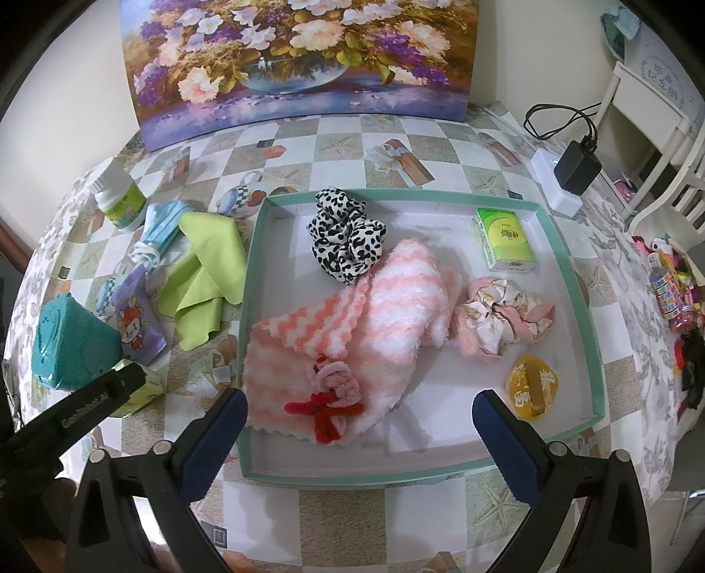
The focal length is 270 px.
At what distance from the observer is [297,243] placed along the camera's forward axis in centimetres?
24.1

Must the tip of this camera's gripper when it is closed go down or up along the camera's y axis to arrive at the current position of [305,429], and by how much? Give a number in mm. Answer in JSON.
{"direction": "down", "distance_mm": 49}

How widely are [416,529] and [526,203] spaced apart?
0.33m

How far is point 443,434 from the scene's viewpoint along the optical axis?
0.18 meters

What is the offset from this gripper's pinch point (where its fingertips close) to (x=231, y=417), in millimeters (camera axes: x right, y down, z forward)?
(-49, 4, -40)

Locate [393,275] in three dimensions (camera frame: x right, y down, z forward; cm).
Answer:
(2.5, -2.4, 18.5)

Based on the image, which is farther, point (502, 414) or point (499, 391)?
point (499, 391)

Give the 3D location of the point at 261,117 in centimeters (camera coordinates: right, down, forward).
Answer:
(-15.9, -32.1, 34.6)

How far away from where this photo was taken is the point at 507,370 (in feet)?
0.65

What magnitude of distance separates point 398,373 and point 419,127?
36.6 cm

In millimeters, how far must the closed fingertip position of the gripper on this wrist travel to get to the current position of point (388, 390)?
46

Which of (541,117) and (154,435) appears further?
(541,117)

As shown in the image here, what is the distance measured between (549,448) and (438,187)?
0.941ft

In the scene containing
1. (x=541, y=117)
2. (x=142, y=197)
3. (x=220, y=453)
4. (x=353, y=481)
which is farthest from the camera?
(x=541, y=117)

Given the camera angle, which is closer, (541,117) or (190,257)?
(190,257)

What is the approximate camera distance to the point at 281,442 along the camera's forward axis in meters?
0.18

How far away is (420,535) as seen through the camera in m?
0.15

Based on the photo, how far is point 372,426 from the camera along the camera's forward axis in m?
0.17

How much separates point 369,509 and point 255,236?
9.21 inches

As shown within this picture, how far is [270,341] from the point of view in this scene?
187 millimetres

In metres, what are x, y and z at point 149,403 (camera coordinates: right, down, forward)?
(-0.191, 0.085, 0.183)

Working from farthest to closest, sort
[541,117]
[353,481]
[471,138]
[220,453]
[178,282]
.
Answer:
[541,117] > [471,138] > [178,282] > [353,481] > [220,453]

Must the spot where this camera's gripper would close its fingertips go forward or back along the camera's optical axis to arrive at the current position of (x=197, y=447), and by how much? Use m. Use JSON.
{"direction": "back", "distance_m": 0.065}

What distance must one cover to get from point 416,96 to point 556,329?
1.286 ft

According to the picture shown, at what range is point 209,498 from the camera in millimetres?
154

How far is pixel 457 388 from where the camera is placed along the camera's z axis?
19.3 cm

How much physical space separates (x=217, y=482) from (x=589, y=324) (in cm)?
35.2
